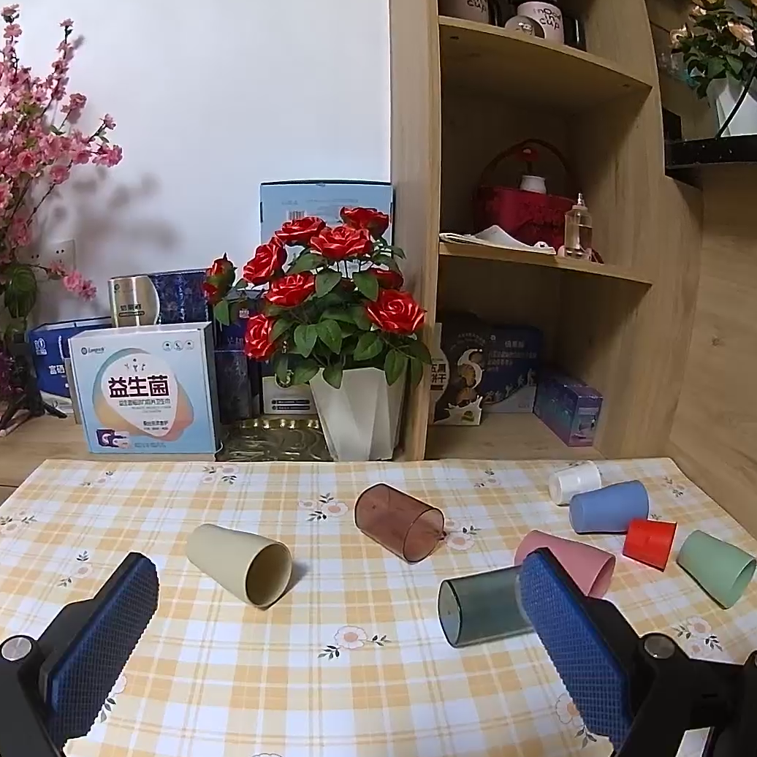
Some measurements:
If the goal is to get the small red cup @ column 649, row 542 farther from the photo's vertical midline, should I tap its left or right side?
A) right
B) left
B)
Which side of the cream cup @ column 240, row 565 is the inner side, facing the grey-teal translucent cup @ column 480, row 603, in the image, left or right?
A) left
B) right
B)
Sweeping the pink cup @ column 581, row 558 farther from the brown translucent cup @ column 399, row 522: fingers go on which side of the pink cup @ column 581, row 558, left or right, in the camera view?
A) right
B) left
B)
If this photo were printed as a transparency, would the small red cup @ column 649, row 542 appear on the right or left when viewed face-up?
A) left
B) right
B)
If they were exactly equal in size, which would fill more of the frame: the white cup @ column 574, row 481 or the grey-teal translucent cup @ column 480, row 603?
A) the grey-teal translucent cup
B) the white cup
A)
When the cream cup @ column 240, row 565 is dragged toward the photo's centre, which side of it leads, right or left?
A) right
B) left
A)
